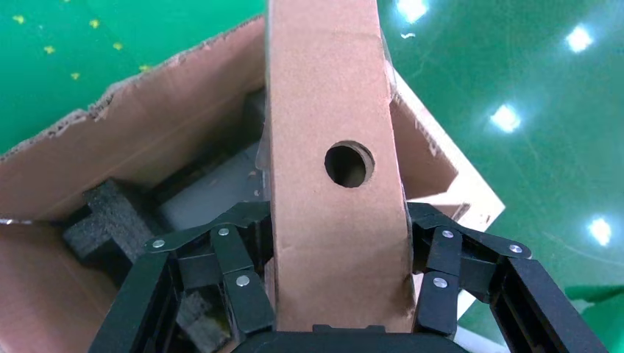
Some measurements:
Question: distance from camera to the spot at <69, 263>? [metres]
Answer: 0.400

Question: distance from camera to the spot at <566, 182>? [metres]
Answer: 0.673

Question: distance from camera to the spot at <222, 153>? [metres]
Answer: 0.555

Question: distance from camera to the spot at <16, 59>? [metres]
Answer: 0.502

Question: distance from camera to the spot at <244, 71>? [metres]
Answer: 0.411

Question: distance from camera to the spot at <565, 215>? [metres]
Answer: 0.665

Question: What is the distance between the camera and the spot at <21, 270>? [metres]
Answer: 0.332

Question: In three-dimensional space, how far apart are the spot at <244, 71> and the spot at <222, 153>? [metres]
Answer: 0.185

